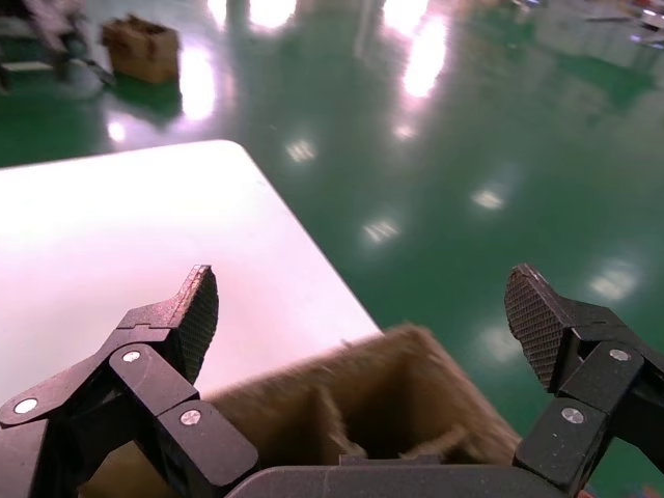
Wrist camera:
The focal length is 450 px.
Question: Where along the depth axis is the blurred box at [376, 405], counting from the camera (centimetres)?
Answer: 40.8

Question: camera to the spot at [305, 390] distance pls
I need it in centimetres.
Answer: 34.2

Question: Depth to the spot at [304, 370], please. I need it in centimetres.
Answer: 33.1

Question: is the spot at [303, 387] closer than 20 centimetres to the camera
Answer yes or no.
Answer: No.

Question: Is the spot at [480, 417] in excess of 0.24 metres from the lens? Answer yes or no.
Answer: Yes.

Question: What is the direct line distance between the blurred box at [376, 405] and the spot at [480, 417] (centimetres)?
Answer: 10.6

